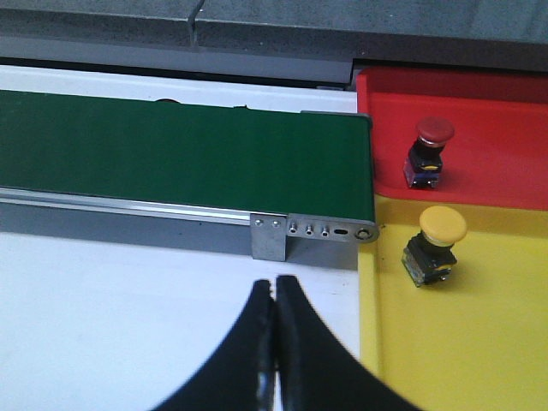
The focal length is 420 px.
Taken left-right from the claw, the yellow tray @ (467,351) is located 0.16 meters to the right.
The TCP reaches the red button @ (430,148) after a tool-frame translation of 0.16 meters to the right, 0.04 meters down and 0.33 meters forward.
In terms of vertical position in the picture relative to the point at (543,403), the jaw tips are further up.
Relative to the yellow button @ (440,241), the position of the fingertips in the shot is lower.
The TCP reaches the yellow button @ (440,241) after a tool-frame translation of 0.13 meters to the right, 0.09 meters down and 0.21 meters forward.
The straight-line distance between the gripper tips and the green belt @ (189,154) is 0.32 meters.
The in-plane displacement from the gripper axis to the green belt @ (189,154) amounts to 0.09 meters to the left and 0.04 meters down.
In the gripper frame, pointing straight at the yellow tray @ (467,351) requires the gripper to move down.
